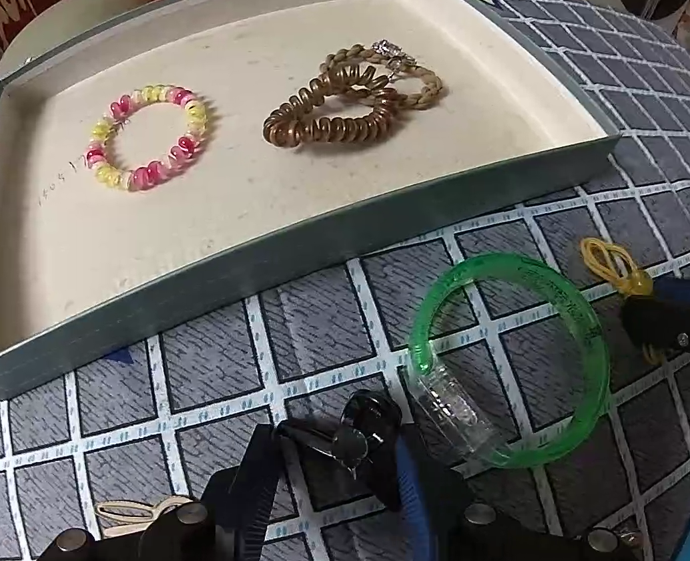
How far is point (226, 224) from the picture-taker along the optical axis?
155 mm

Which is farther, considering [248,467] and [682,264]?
[682,264]

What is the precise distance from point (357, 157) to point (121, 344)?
0.394 feet

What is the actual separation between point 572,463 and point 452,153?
0.137 metres

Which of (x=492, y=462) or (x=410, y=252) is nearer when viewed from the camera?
(x=492, y=462)

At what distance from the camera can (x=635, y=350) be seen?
0.455ft

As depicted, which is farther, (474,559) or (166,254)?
(166,254)

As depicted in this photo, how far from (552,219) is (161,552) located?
18.2 centimetres

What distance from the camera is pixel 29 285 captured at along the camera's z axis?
0.470 feet

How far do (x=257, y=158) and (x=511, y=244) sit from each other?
0.366 ft

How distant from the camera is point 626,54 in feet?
0.837

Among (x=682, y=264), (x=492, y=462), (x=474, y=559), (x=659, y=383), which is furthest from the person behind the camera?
(x=682, y=264)

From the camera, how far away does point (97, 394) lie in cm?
12.8

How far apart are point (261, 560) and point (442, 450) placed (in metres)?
0.069

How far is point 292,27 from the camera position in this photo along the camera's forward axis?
0.226 m

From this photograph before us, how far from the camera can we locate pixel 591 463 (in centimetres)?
11.9

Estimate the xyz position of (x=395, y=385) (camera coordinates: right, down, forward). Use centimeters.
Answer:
(1.7, 3.4, 13.2)

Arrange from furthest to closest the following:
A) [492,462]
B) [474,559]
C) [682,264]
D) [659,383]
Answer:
1. [682,264]
2. [659,383]
3. [492,462]
4. [474,559]

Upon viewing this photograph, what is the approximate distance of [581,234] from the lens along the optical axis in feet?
0.532

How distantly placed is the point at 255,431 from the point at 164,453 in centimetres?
3.8

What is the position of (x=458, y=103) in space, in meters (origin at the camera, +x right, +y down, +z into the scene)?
(0.057, -0.092, 0.192)

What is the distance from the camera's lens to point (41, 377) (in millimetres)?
122

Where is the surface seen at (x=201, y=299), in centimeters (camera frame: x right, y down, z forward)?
(-4.8, 0.6, 13.1)
